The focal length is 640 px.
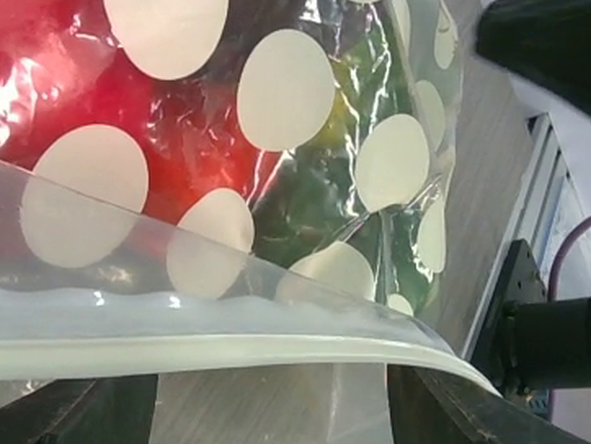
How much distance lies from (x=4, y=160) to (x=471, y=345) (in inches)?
14.80

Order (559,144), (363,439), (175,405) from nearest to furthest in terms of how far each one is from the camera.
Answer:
(175,405)
(363,439)
(559,144)

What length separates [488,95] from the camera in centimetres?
55.9

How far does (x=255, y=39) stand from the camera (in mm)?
146

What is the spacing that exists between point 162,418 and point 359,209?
10.6 cm

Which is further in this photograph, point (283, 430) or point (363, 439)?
point (363, 439)

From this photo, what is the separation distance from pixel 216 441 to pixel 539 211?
1.516ft

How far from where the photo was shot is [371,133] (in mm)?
173

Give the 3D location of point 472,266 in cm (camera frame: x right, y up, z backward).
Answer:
(12.7, -3.3, -46.1)

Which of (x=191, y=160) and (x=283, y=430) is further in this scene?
(x=283, y=430)

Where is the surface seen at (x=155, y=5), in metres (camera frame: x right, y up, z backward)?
(-0.027, 0.042, -0.127)

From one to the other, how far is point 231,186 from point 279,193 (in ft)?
0.05

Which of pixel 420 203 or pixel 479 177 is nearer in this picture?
pixel 420 203

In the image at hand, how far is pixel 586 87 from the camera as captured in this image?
0.19 m

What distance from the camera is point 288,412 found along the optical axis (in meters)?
0.27

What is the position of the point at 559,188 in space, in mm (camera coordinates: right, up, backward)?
(273, 34, -672)

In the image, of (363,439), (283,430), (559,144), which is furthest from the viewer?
(559,144)

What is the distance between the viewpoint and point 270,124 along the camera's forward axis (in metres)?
0.15

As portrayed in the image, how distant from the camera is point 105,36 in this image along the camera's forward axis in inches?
4.80

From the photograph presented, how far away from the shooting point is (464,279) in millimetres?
444

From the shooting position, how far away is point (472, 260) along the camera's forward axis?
18.23 inches

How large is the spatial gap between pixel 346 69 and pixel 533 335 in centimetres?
33.0

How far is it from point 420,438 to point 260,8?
0.10 meters
